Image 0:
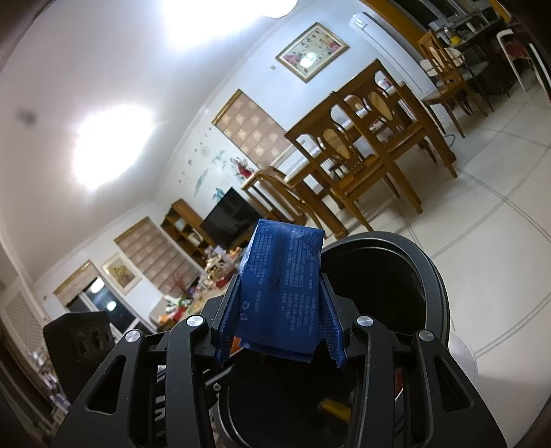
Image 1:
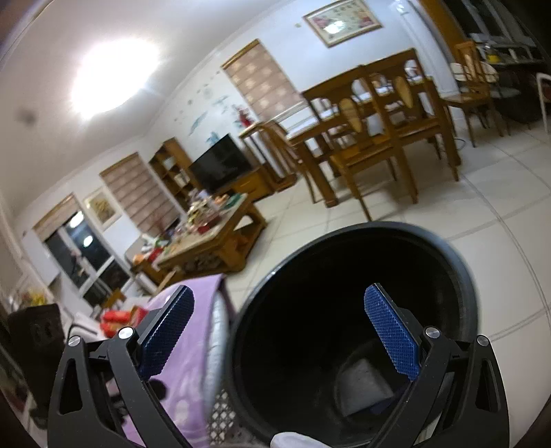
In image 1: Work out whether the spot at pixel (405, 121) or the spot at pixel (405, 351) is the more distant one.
The spot at pixel (405, 121) is the more distant one.
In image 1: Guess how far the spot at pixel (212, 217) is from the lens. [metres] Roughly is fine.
Its depth is about 2.2 m.
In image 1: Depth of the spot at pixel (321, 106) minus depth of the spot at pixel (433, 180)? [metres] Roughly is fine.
The spot at pixel (321, 106) sits 1.6 m further back.
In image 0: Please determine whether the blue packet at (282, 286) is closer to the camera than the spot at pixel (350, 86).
yes
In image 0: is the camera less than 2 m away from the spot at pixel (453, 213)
yes
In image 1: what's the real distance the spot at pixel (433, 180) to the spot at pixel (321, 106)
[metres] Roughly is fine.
Estimated: 2.4 m.
